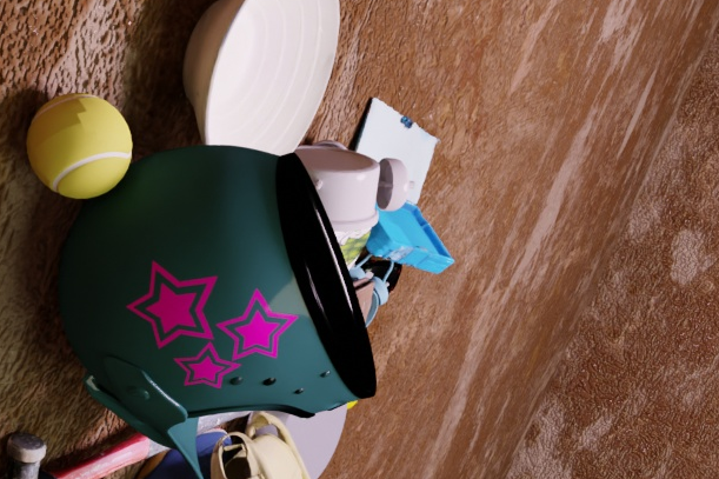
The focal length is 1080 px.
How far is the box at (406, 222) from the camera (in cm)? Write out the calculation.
Opposite edges: (386, 104), (409, 267)
Real size ≈ 18.6 cm
Size in pixels = √((409 − 386)² + (267 − 104)²) = 165 px
Depth = focal length × real size ÷ size in pixels = 1080 × 18.6 ÷ 165 = 121.7 cm
